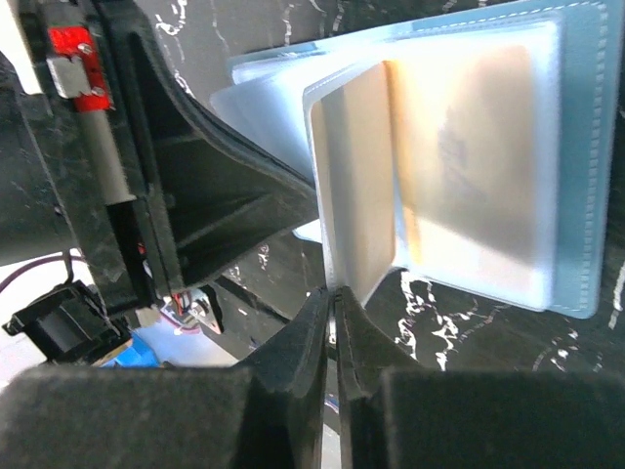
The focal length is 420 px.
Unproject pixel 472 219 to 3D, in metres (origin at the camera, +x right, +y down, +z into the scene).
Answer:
(0.061, -0.006, 0.158)

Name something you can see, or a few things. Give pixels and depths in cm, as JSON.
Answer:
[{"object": "cream credit card", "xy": [356, 186], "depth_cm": 14.3}, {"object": "holder", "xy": [586, 147], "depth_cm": 12.1}]

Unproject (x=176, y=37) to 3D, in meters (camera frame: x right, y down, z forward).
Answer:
(-0.072, -0.104, 0.229)

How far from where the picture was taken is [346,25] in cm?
15.6

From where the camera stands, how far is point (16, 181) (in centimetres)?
12.4

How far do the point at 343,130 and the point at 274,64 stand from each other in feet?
0.25

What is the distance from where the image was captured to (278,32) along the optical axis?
0.18 m

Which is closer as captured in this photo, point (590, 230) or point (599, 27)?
point (599, 27)

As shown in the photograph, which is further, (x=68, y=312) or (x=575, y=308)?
(x=68, y=312)

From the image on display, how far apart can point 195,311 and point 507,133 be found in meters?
0.40

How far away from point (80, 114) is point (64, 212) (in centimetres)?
2.9

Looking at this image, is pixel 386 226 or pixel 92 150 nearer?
pixel 92 150

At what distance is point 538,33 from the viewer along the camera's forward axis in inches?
4.39

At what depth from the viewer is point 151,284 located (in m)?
0.16

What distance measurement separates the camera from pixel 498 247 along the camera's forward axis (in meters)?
0.16

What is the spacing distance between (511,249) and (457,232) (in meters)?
0.02

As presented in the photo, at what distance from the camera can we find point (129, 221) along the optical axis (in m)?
0.15

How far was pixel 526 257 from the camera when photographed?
5.94 inches
